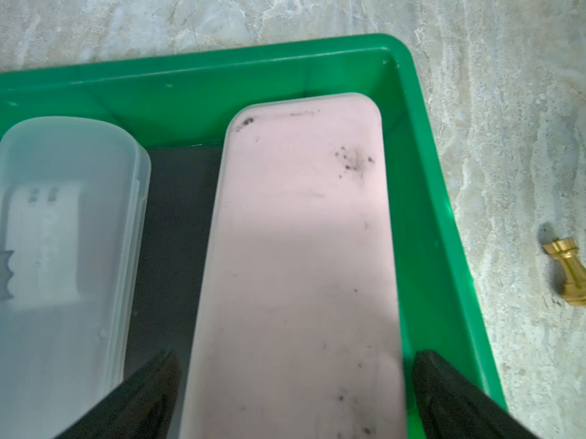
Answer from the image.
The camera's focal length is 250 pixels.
the point at (367, 41) or the point at (240, 190) nearer to camera
[A] the point at (367, 41)
[B] the point at (240, 190)
Answer: B
Depth reading at the point at (454, 338)?
[A] 8.0 cm
[B] 13.1 cm
Answer: B
Estimate how far from the lens the point at (42, 164) is.
[A] 25.4 cm
[B] 15.9 cm
Answer: B
Work out which of the point at (44, 115) and the point at (263, 226) is closer to the camera.
[A] the point at (44, 115)
[B] the point at (263, 226)
Answer: B
Give me the depth of the point at (161, 125).
[A] 17.8 cm
[B] 38.4 cm
Answer: A
how far apart the point at (367, 41) and the point at (240, 190)
[A] 4.4 cm
[B] 8.5 cm
[C] 6.1 cm
[D] 12.0 cm
Answer: D
Roughly how far is the point at (42, 164) from the point at (161, 125) in the actual scene?
[A] 31.1 cm
[B] 7.5 cm
[C] 15.2 cm
[D] 63.3 cm
Answer: B
Can you estimate how far the point at (263, 226) is from the point at (44, 115)?
[A] 9.0 cm
[B] 16.0 cm
[C] 28.2 cm
Answer: B
